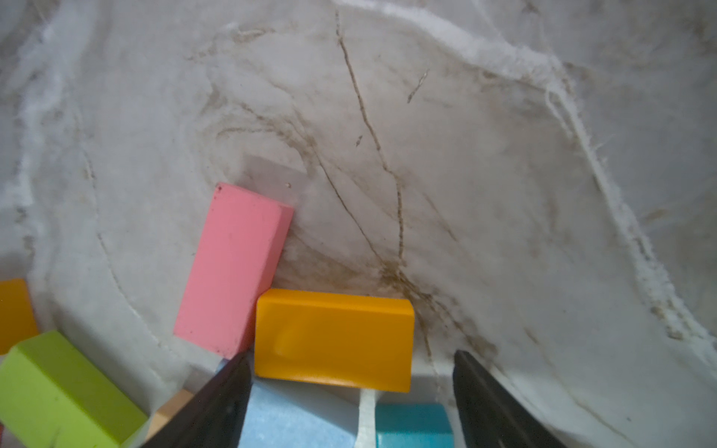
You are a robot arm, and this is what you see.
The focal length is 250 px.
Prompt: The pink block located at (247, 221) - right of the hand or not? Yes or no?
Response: no

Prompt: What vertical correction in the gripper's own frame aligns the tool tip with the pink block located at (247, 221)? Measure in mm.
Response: up by 46 mm

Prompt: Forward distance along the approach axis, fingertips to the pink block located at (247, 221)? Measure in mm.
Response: about 22 mm

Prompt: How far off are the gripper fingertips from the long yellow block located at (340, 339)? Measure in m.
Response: about 0.011 m

